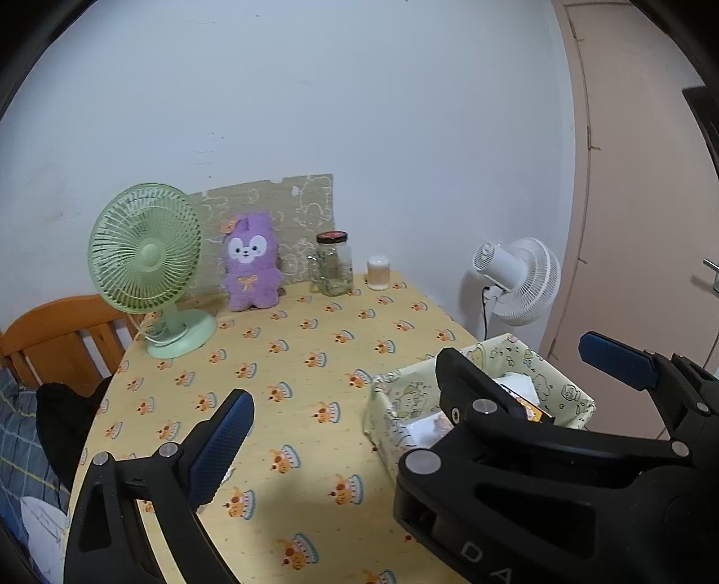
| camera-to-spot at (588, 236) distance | 0.856 metres |
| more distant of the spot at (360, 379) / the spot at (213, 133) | The spot at (213, 133) |
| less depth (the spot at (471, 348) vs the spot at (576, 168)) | The spot at (471, 348) |
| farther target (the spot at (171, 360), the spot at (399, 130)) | The spot at (399, 130) |
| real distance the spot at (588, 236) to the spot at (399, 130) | 0.911 metres |
